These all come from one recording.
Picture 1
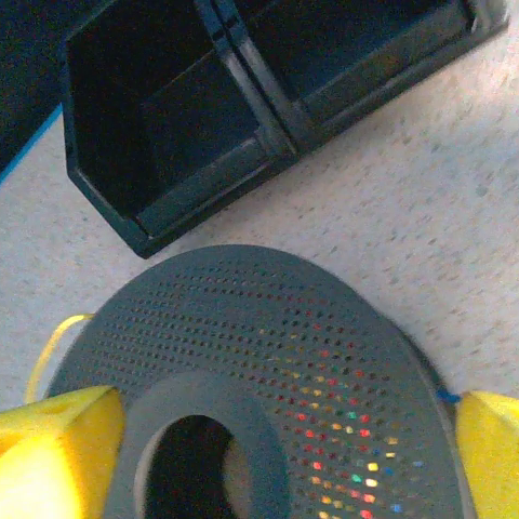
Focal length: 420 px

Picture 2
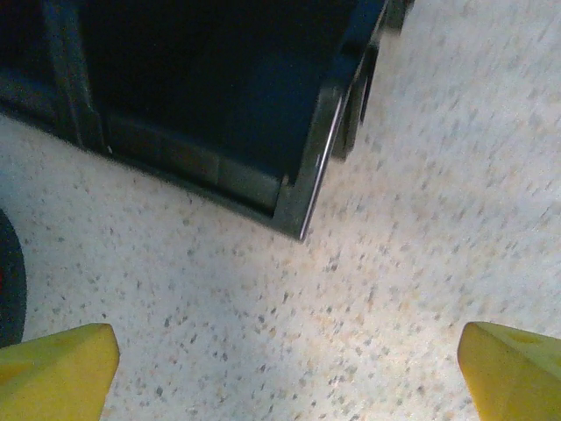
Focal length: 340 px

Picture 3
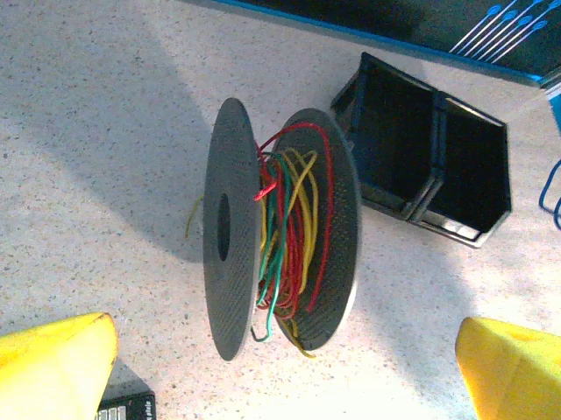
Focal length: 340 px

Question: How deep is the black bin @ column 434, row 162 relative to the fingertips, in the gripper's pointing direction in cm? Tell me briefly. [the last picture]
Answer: The black bin @ column 434, row 162: 32.5 centimetres.

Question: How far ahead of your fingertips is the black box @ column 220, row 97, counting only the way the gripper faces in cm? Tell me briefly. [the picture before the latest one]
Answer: 14.5 centimetres forward.

